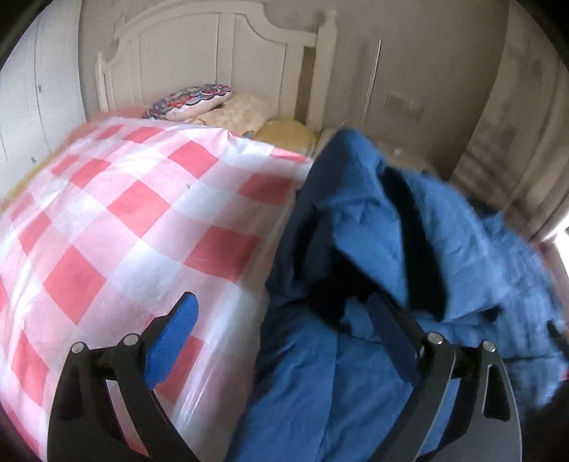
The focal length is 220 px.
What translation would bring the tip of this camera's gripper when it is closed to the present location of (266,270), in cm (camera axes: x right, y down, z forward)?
(-1.5, -0.2, 6.8)

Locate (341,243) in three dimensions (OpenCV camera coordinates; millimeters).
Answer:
(29, 4, 105)

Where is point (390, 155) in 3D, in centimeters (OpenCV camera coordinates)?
(43.4, -32.0, 77.3)

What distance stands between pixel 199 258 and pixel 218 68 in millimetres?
1007

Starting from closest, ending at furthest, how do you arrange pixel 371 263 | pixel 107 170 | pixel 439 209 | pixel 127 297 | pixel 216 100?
pixel 371 263 < pixel 439 209 < pixel 127 297 < pixel 107 170 < pixel 216 100

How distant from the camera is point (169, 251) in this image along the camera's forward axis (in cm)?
20.0

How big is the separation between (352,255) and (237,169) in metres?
0.246

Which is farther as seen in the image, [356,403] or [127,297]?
[127,297]

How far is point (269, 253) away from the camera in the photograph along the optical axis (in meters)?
0.212

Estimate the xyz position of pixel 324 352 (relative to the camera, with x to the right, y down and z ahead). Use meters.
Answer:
(0.028, 0.081, 0.133)

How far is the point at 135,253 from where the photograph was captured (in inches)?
7.20

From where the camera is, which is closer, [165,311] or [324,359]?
[324,359]

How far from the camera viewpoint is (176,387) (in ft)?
0.387

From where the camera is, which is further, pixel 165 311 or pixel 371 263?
pixel 165 311

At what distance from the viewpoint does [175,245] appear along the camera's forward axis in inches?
8.10

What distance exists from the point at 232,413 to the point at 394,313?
5.05 inches

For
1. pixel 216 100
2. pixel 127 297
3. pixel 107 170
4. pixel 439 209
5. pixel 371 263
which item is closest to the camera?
pixel 371 263

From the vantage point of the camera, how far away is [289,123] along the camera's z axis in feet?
2.815

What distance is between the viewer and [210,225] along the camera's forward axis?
23.0 cm

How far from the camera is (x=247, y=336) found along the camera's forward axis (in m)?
0.156

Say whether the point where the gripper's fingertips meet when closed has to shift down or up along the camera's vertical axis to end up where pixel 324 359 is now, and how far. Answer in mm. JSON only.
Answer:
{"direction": "down", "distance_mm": 49}

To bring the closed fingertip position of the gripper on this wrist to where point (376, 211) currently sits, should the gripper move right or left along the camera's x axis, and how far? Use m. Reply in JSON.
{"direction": "right", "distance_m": 0.053}

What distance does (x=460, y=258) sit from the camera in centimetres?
11.0

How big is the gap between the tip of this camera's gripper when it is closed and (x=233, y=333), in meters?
0.063

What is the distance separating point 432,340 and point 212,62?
1163mm

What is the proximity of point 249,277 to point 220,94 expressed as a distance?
2.578ft
